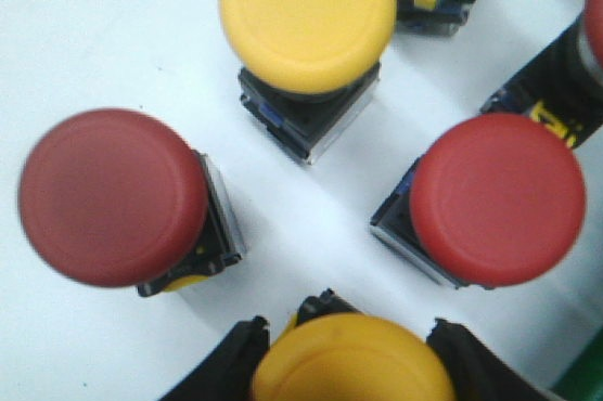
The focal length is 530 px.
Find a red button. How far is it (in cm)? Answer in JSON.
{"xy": [114, 186], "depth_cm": 11.0}
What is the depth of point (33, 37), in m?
0.186
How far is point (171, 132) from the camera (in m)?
0.114
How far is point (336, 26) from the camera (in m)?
0.113
